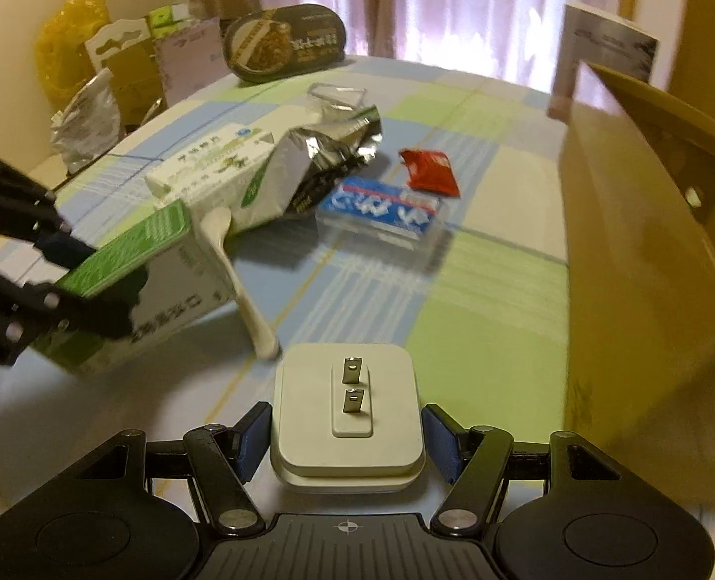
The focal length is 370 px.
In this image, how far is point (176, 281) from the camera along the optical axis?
0.163 meters

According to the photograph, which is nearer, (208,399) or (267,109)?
(208,399)

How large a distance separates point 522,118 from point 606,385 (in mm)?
424

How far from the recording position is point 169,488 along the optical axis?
150mm

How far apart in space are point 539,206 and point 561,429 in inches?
8.14

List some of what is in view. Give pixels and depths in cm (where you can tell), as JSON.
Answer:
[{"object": "dark oval tub", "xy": [287, 40], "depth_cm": 51.3}, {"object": "white plug adapter", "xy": [348, 415], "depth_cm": 12.2}, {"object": "blue-labelled clear case", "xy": [383, 210]}, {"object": "open cardboard box", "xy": [649, 274], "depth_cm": 11.8}, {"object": "foil bag", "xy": [313, 159], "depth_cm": 28.5}, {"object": "white medicine box", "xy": [208, 159], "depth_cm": 32.6}]

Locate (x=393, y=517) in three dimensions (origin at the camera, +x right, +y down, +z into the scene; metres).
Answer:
(0.006, 0.038, 0.054)

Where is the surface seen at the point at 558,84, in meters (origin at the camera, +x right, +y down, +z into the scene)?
(0.276, -0.290, 0.407)

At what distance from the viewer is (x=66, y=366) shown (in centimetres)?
15.5

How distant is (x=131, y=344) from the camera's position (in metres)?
0.171

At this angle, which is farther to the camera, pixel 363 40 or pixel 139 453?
pixel 363 40

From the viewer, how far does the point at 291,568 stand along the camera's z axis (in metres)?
0.041

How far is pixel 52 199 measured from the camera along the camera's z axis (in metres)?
0.153

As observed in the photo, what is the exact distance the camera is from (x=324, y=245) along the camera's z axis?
0.273 metres

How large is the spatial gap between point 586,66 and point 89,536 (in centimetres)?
40.3

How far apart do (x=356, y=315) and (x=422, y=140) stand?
0.245 metres

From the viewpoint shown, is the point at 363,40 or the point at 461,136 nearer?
the point at 461,136

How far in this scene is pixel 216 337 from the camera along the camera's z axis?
0.219m
